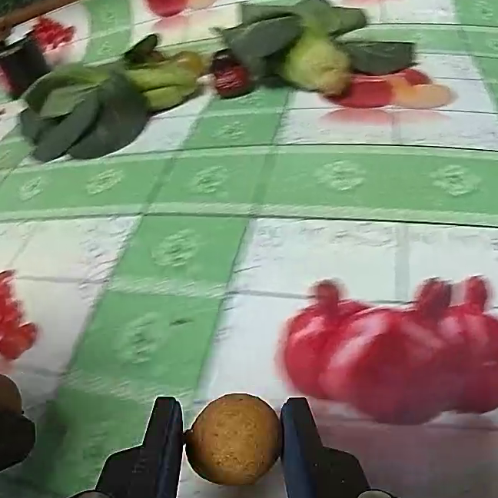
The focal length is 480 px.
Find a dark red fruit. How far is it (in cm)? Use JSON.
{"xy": [230, 76], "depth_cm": 30.5}
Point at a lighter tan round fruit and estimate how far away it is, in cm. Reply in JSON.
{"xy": [236, 441], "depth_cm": 10.9}
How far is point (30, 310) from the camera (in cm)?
21.2
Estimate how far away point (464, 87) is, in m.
0.264
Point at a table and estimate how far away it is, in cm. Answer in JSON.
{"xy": [373, 186], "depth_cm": 21.6}
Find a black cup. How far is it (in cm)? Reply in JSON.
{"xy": [19, 59], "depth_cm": 41.1}
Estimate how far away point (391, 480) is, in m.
0.128
